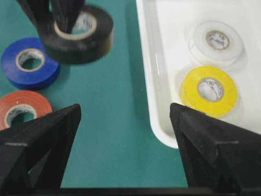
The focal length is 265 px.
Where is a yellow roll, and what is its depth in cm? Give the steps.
Pixel: (209, 92)
Edges: (184, 79), (236, 101)
Size in the image = sqrt((236 - 184)^2 + (101 - 79)^2) = 56 px
Real size: about 7.3 cm
Distance = focal length * real size / size in the image = 265 * 7.3 / 56 = 34.5 cm
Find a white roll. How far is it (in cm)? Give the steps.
Pixel: (216, 41)
Edges: (196, 26), (233, 62)
Size in the image = sqrt((233 - 196)^2 + (62 - 26)^2) = 52 px
Real size: about 7.5 cm
Distance = focal length * real size / size in the image = 265 * 7.5 / 52 = 38.2 cm
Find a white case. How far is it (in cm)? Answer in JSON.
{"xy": [153, 81], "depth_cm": 32.8}
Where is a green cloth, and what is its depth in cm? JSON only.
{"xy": [114, 123], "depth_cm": 33.7}
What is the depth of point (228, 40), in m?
0.391
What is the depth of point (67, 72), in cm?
36.1
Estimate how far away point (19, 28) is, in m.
0.383
